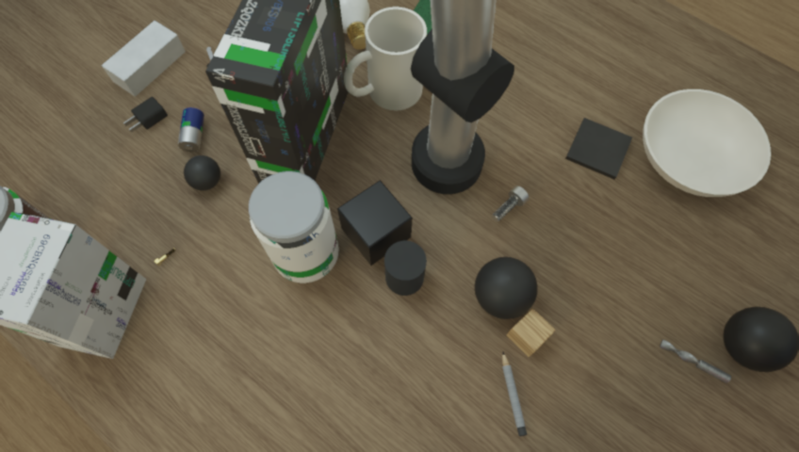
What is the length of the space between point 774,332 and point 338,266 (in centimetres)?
45.3

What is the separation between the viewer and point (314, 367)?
0.59 metres

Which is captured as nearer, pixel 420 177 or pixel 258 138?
pixel 258 138

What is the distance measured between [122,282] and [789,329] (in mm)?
678

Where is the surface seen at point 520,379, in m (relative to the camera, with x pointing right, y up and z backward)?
(0.129, -0.163, -0.590)

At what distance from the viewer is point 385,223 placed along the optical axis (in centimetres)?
59.8

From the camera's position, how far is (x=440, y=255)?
2.120ft

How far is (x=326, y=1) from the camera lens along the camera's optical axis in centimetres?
56.1

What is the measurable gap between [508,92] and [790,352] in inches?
16.99

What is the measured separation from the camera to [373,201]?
0.61 metres

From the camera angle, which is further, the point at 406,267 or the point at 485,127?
the point at 485,127

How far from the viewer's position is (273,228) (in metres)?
0.52

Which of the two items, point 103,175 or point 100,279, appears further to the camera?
point 103,175

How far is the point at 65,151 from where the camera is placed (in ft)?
2.29

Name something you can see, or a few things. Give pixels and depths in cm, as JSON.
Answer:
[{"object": "bulb", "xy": [355, 21], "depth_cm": 73.4}, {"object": "ball", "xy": [506, 287], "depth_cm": 56.4}]

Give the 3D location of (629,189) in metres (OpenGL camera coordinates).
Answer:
(0.283, 0.045, -0.683)

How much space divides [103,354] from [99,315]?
4.8 centimetres

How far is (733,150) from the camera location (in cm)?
69.5
